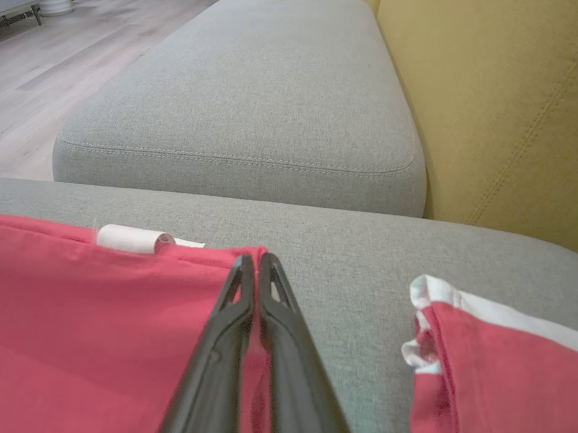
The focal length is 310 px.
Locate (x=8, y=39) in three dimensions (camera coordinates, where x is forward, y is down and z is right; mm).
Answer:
(1912, -1240, -1929)

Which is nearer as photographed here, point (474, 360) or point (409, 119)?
point (474, 360)

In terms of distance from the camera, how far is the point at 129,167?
15.66 inches

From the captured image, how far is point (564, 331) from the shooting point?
157mm

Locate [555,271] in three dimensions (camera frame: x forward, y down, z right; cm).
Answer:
(26.4, 4.5, 21.6)

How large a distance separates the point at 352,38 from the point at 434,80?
0.977ft

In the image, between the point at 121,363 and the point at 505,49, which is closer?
the point at 121,363

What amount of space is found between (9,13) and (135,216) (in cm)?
283.5

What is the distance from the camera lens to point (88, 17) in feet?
7.63

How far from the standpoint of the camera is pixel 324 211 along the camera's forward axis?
300 millimetres

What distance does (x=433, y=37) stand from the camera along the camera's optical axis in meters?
0.54

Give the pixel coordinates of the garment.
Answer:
(41,301)

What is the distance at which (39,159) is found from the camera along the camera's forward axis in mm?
928

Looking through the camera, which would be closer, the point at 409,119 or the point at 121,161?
the point at 121,161

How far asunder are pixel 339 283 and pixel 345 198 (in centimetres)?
20.2

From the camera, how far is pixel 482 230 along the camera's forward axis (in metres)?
0.30

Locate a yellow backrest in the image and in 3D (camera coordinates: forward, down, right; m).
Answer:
[538,84], at (0.302, -0.119, 0.224)

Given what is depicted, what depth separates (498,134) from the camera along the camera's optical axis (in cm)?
34.6

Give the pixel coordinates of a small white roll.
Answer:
[131,238]

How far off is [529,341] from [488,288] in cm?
9.3
